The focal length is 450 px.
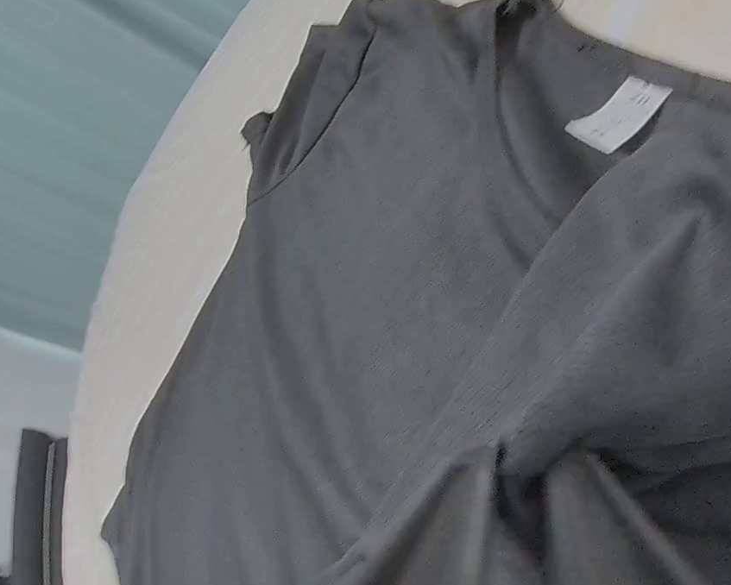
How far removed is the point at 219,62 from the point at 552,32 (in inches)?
36.53

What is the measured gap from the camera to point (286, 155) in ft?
1.052

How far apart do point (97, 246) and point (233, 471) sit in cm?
204.5

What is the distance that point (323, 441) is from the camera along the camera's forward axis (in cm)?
19.9

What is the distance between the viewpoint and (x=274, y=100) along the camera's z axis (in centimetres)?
42.7

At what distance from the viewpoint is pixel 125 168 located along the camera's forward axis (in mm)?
1679

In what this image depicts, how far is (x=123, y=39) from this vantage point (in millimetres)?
1309

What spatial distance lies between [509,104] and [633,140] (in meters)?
0.056

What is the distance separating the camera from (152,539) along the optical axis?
0.357m

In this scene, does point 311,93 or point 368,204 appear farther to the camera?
point 311,93

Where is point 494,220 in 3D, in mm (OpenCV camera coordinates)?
(44, -25, 150)

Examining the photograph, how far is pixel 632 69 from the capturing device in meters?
0.119

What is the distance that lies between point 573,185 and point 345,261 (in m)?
0.124

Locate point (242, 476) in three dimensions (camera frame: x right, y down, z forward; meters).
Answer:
(-0.070, 0.101, 0.250)

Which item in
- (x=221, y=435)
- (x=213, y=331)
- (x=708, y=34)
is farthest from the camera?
(x=213, y=331)

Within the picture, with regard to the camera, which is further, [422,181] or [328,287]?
[328,287]

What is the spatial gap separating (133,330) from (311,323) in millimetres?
503

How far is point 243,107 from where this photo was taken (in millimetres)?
528

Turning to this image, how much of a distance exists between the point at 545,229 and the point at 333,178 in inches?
6.36

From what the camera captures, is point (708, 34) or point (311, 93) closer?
point (708, 34)

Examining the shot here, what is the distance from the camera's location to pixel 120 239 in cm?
118.0

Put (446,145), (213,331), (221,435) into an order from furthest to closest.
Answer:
(213,331), (221,435), (446,145)

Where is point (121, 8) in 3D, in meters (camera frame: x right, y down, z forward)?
(-0.836, -0.837, 1.229)
